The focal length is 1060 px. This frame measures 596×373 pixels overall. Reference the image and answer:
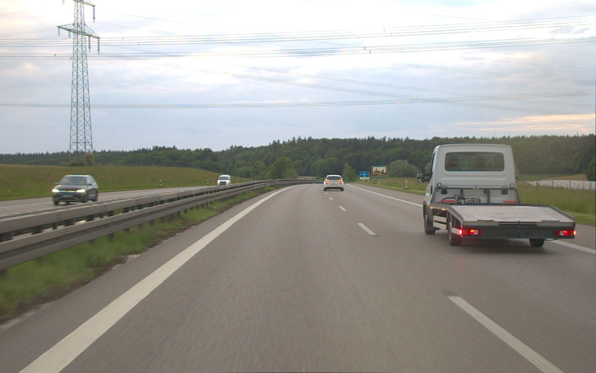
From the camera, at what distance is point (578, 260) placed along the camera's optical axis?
1875cm

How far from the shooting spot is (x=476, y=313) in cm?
1160

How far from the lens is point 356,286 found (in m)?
14.2

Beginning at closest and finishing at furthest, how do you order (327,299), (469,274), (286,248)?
(327,299)
(469,274)
(286,248)

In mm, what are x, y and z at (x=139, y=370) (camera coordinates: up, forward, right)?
(-1428, 8181, -1207)

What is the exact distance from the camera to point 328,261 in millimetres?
17848

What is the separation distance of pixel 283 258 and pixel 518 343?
363 inches

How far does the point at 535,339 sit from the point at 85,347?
4.08 metres

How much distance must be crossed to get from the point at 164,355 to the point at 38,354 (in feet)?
3.40

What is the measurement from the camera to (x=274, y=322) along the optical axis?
10.7 m

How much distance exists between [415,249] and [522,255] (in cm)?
220

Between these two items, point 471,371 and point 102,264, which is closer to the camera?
point 471,371

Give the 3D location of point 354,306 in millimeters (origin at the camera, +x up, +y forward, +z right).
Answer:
(-1395, 12063, 661)

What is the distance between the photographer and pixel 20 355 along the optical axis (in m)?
8.75

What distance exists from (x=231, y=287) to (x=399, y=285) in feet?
7.50

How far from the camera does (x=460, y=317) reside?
11308 mm

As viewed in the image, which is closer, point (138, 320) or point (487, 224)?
point (138, 320)

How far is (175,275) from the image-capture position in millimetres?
15401

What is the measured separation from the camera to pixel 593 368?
832 cm

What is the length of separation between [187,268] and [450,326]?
689 cm

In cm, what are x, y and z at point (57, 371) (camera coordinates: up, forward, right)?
(-142, 810, -182)

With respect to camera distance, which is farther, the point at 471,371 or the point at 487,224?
the point at 487,224

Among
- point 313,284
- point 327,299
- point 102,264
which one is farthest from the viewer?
point 102,264
